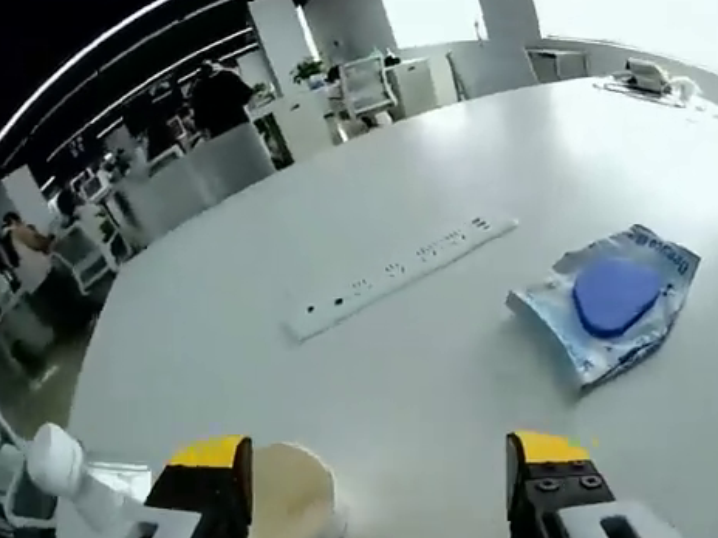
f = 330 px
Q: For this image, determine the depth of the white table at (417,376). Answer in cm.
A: 25.7 centimetres
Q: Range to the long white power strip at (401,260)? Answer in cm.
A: 38.1 centimetres
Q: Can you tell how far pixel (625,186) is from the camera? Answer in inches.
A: 14.4 inches
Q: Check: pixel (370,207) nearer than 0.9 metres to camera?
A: yes
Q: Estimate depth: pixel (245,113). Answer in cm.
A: 232.0 centimetres
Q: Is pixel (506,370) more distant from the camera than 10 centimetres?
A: yes
